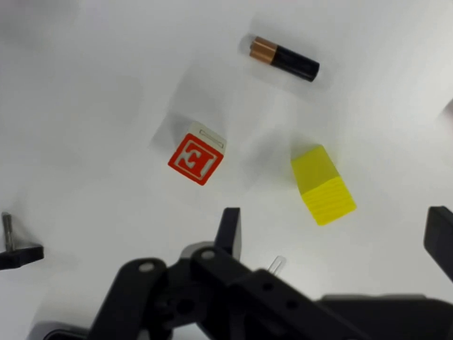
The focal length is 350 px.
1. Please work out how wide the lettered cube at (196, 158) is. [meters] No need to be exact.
About 0.03 meters.
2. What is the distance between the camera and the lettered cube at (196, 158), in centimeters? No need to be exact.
Around 23 centimeters.
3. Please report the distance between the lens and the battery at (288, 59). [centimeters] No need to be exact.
Around 23 centimeters.
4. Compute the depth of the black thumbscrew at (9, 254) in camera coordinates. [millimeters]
It's 263 millimeters away.
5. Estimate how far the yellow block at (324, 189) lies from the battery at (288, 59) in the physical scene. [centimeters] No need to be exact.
9 centimeters
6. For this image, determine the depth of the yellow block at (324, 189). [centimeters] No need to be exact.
The depth is 21 centimeters.
